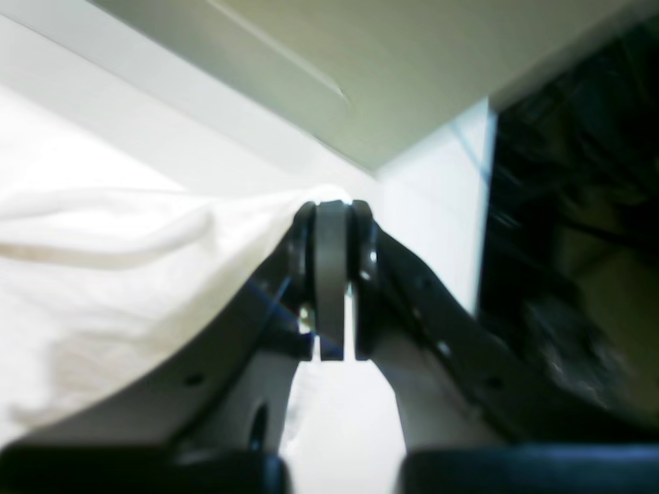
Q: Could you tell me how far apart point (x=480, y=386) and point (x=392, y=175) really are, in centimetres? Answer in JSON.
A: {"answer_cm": 53.2}
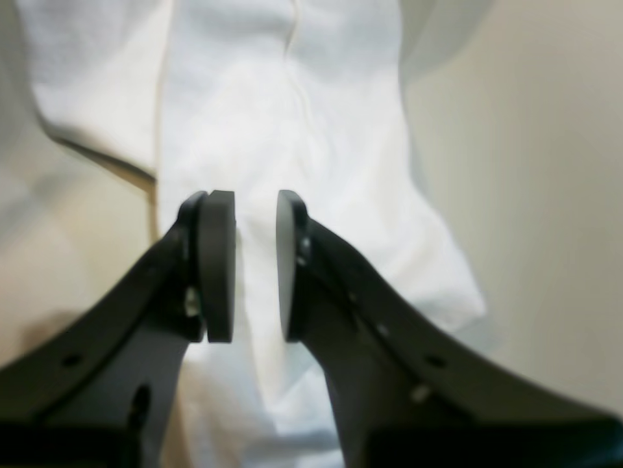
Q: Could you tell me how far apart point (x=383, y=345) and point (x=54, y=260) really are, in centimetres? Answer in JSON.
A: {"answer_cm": 16.3}
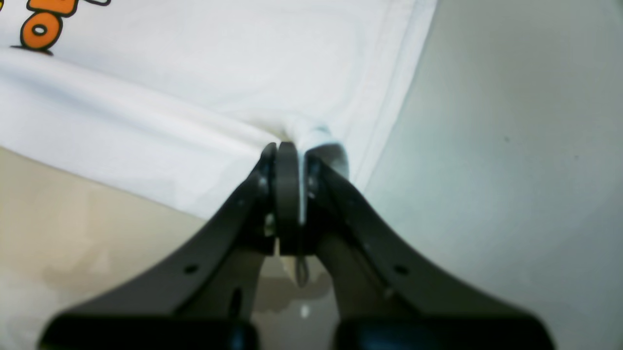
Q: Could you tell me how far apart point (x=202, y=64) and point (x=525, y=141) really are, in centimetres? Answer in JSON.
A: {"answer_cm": 21.8}
